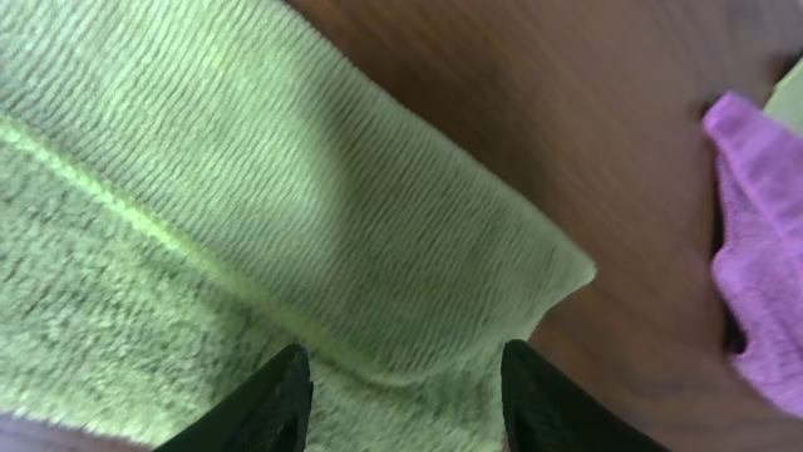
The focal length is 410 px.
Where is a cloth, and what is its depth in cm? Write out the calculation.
Pixel: (759, 157)
Opposite edges: (753, 106), (753, 384)
Apparent size = 384 - 106 = 278 px
Actual size ~ 17.6 cm
Depth = focal length * actual size / apparent size = 410 * 17.6 / 278 = 26.0 cm
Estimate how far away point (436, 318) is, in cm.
11.6
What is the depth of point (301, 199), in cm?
10.7
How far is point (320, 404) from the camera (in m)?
0.116
